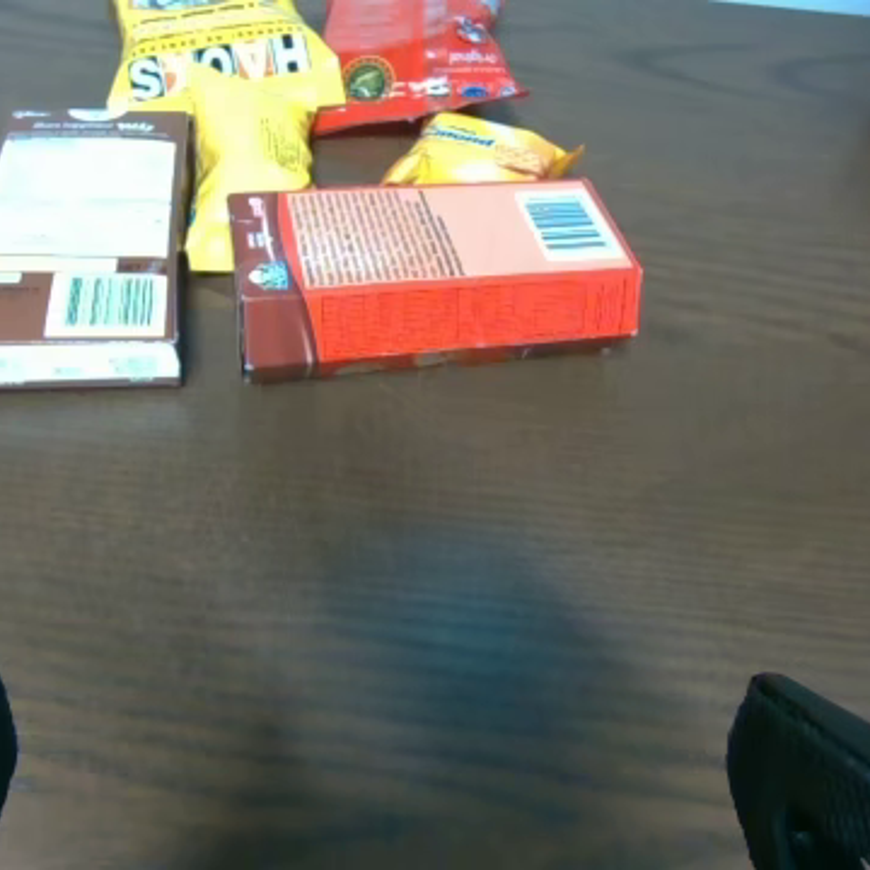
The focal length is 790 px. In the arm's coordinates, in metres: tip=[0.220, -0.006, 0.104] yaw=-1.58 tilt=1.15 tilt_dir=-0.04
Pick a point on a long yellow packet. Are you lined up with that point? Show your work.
Long yellow packet: at (245, 37)
Where the gripper would land, going straight down: below the image
Gap right in the image ≈ -0.053 m
Gap up in the image ≈ 0.358 m
Image right, in the arm's axes = (cos(yaw), sin(yaw)) = (cos(-1.58), sin(-1.58)) = (-0.009, -1.000)
Image up, in the arm's axes = (-sin(yaw), cos(yaw)) = (1.000, -0.009)
Move = gap right × image right + gap up × image up = -0.053 × (-0.009, -1.000) + 0.358 × (1.000, -0.009) = (0.358, 0.050) m
Target = tip + move = (0.220, -0.006) + (0.358, 0.050) = (0.578, 0.044) m
Distance to move = √(0.358² + 0.050²) = 0.361 m
Lined up (within 0.02 m)? 0.361 ≥ 0.02, so no
